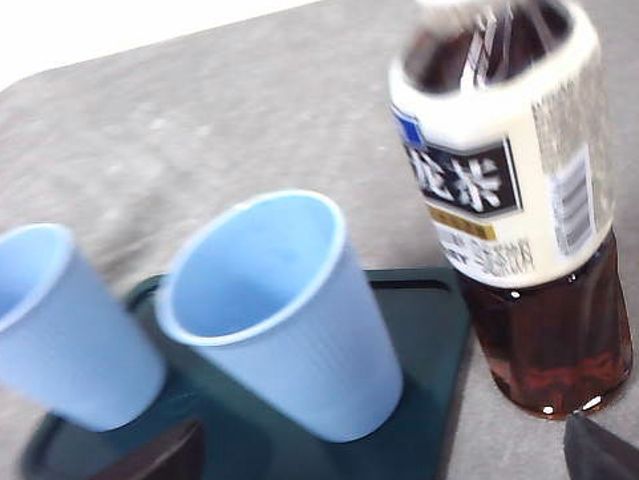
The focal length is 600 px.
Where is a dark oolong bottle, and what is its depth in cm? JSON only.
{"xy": [520, 229], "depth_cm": 16.9}
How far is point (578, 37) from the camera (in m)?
0.149
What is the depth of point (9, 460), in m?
0.377
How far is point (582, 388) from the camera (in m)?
0.241
